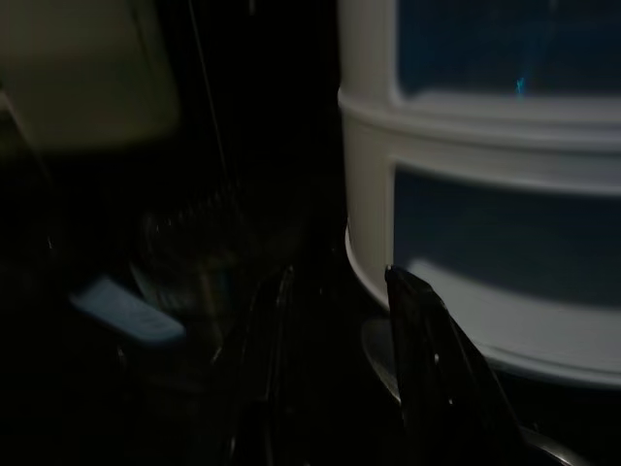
Input: camera to pixel (400, 167) longer than camera to pixel (425, 384)? Answer yes or no.
Output: Yes
Input: I'd like to know which is nearer the camera: pixel (513, 153) or pixel (388, 42).
Output: Pixel (513, 153)
Input: Estimate the camera's range to pixel (591, 129). Give it in millimeters.
Output: 114 millimeters
Input: Looking at this photo, what's the depth of pixel (423, 142), in millimeters?
Output: 153 millimeters
Input: depth from camera for pixel (567, 155)
Give it in millimeters.
Output: 120 millimeters
Input: Estimate the real-world distance between pixel (400, 167) and pixel (591, 129). Give it in millimeters.
Output: 72 millimeters
